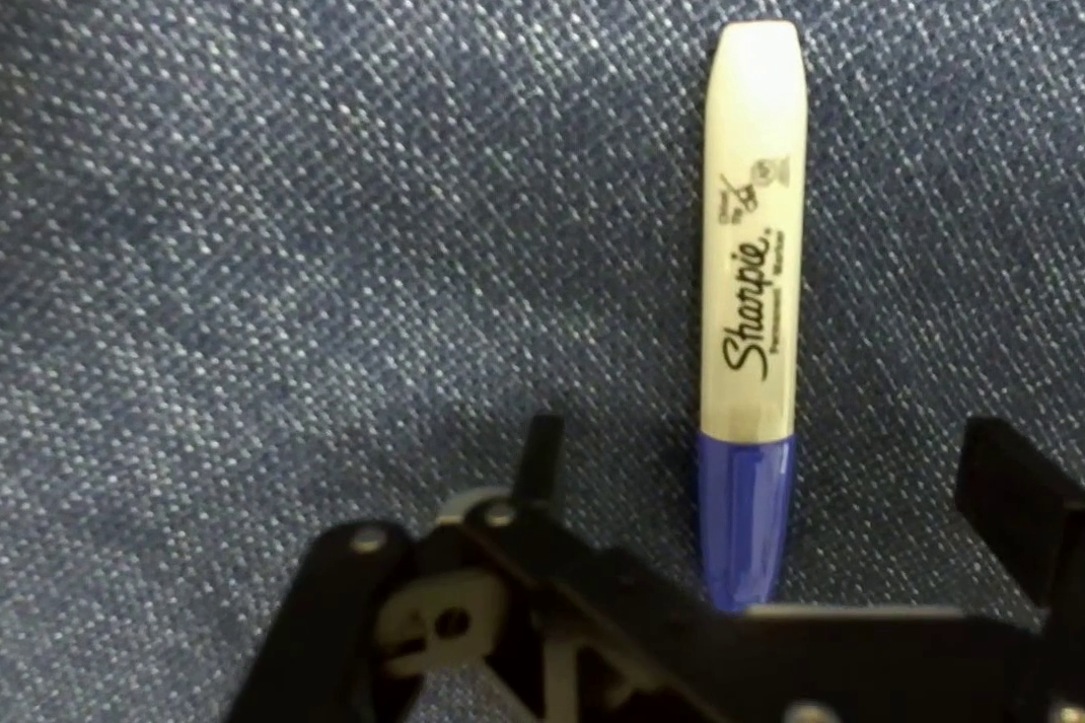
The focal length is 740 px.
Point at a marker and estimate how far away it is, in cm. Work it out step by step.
Position in the image: (756, 105)
Opposite edges: (703, 314), (797, 317)
Size in the image = sqrt((797 - 703)^2 + (317 - 314)^2) = 94 px
Real size: about 2.0 cm
Distance from the camera = focal length * real size / size in the image = 740 * 2.0 / 94 = 15.7 cm
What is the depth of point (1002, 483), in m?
0.142
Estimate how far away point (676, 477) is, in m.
0.187
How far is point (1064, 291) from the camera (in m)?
0.166
